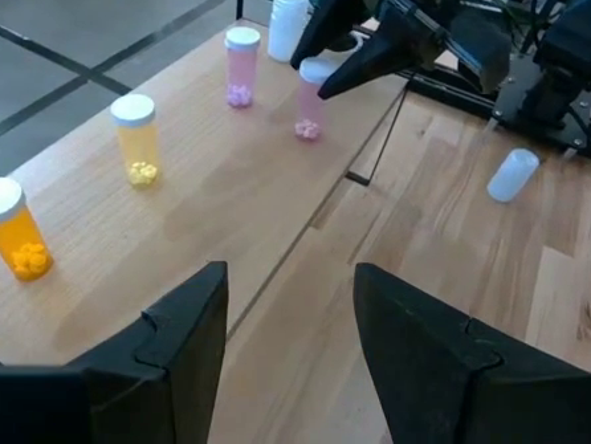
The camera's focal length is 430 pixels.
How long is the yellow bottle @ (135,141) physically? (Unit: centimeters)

about 6.2 centimeters

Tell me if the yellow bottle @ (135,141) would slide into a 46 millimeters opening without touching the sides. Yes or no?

yes

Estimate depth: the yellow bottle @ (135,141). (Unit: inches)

about 10.7 inches

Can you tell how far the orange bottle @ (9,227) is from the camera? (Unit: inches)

about 8.4 inches

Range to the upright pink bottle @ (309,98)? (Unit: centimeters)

about 35.3 centimeters

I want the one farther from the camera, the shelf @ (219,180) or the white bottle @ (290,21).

the white bottle

